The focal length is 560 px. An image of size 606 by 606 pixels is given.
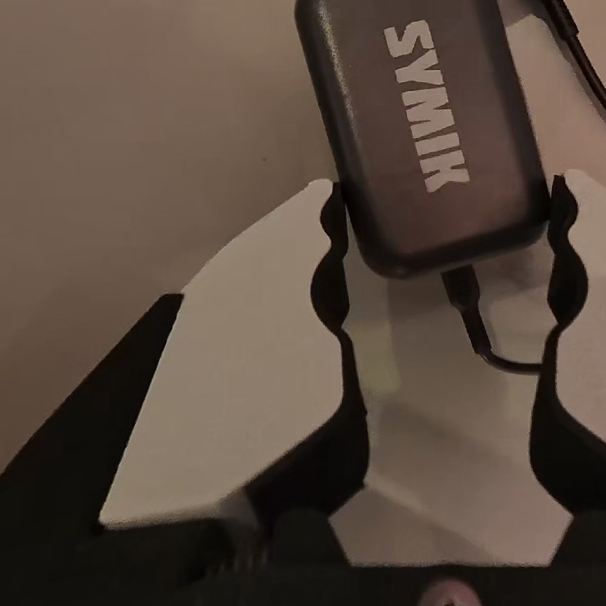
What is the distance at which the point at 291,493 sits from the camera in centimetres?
7.4

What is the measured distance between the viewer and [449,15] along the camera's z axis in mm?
115

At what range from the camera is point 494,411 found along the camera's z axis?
0.198 m

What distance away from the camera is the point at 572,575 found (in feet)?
0.169

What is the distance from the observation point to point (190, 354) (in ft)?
0.293

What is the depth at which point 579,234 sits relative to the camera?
95 mm

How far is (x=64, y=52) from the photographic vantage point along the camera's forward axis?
0.769 ft

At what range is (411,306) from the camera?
201 millimetres
